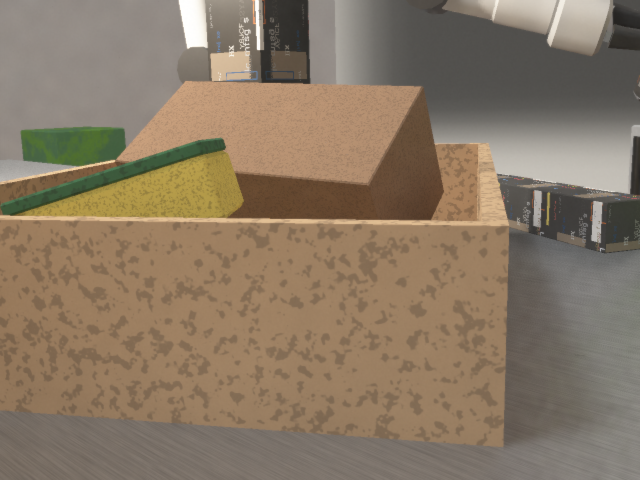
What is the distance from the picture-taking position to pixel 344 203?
392 mm

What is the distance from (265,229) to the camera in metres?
0.245

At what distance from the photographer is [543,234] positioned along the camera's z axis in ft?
1.926

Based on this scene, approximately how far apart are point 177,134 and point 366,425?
26.5 centimetres

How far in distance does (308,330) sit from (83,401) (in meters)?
0.093

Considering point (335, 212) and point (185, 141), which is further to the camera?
point (185, 141)

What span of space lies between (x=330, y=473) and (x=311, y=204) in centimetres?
19.9

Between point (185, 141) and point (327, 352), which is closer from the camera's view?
point (327, 352)

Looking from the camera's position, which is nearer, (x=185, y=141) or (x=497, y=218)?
(x=497, y=218)

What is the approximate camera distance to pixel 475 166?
1.938 ft

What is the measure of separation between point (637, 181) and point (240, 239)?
6.536 ft

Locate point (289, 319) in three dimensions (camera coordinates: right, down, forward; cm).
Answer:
(-1.0, 2.7, 25.0)

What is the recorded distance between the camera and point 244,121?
447 mm

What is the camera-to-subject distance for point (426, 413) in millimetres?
246

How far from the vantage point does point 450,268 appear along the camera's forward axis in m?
0.235

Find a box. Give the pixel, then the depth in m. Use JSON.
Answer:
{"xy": [572, 213], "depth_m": 0.552}

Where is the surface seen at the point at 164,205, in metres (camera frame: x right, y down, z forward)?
(-0.063, -0.014, 0.295)

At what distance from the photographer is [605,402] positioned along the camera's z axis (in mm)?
276
